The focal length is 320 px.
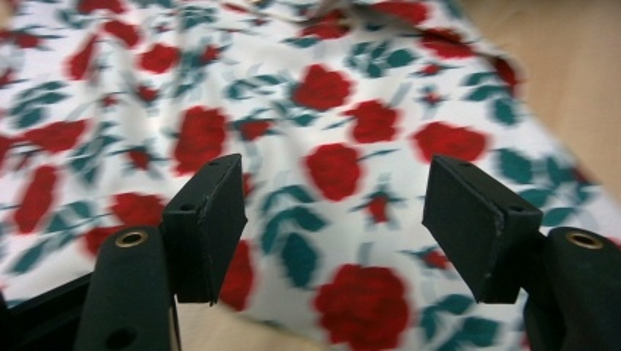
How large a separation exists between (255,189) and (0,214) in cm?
12.3

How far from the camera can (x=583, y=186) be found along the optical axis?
0.140 m

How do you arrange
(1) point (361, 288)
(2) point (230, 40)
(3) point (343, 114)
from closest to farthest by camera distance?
(1) point (361, 288) → (3) point (343, 114) → (2) point (230, 40)

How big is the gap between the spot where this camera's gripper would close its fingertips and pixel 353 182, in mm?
41

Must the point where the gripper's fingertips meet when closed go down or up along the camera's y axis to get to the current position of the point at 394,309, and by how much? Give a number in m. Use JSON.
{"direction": "down", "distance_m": 0.050}

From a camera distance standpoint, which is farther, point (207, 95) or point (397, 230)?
point (207, 95)

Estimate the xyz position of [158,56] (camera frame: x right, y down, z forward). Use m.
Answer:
(-0.098, -0.078, 0.205)

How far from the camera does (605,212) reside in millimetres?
136

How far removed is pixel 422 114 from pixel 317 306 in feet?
0.349

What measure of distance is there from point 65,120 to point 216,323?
0.149 meters

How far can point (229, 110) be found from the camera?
0.581 ft

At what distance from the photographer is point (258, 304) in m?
0.125

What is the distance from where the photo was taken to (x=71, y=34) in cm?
22.2

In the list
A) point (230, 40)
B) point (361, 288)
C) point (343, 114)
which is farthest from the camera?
point (230, 40)

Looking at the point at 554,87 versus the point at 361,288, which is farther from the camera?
the point at 554,87

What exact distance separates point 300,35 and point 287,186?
0.365ft

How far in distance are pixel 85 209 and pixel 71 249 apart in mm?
19

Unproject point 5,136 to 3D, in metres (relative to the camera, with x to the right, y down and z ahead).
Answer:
(-0.170, -0.022, 0.176)

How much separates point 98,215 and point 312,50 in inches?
5.86

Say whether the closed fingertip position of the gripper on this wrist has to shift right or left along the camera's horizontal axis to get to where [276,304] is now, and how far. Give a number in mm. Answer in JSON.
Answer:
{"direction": "left", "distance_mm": 23}

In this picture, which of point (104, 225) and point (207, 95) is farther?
point (207, 95)

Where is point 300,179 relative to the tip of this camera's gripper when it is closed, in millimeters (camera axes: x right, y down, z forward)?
(-14, 0, 41)

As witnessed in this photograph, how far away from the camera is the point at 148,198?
0.495ft

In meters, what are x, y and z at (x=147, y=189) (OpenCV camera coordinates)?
(-0.079, 0.007, 0.154)

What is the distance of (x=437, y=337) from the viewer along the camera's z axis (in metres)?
0.116

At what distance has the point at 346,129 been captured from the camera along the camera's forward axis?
0.166m

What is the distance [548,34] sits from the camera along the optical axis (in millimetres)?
197
